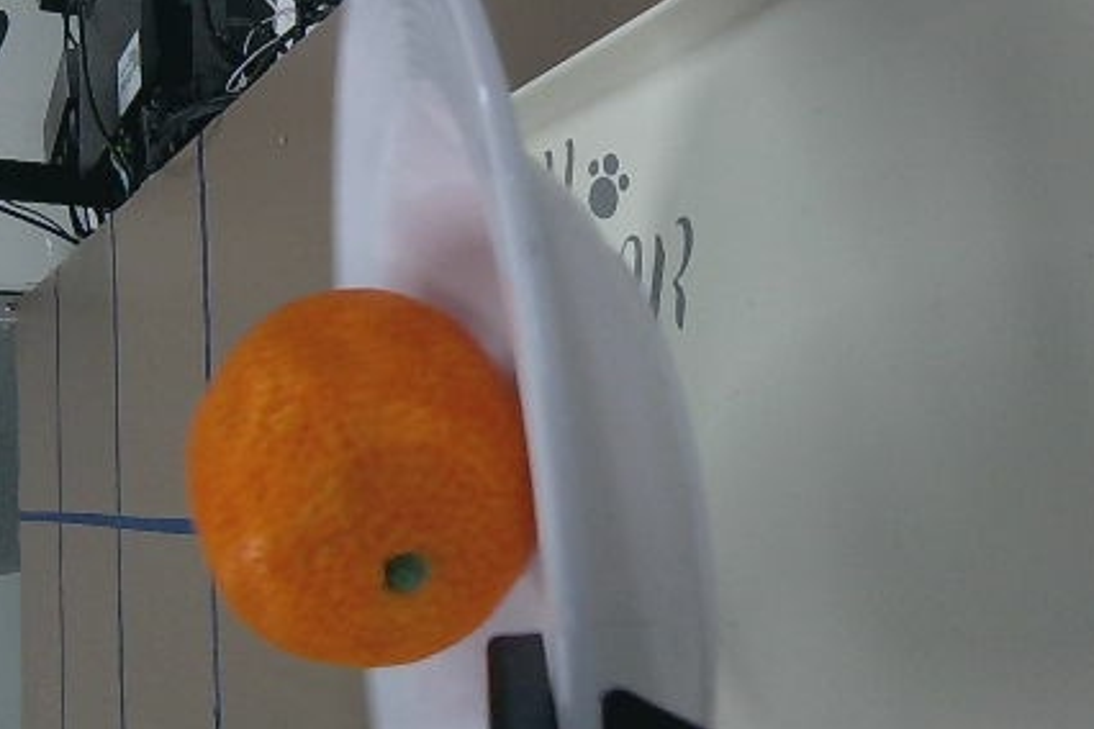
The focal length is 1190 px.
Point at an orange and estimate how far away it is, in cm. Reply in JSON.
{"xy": [355, 450], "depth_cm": 19.1}
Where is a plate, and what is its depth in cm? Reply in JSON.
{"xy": [453, 219], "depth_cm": 23.2}
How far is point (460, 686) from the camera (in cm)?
22.4
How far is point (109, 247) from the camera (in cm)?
93.1
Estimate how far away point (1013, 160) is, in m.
0.237
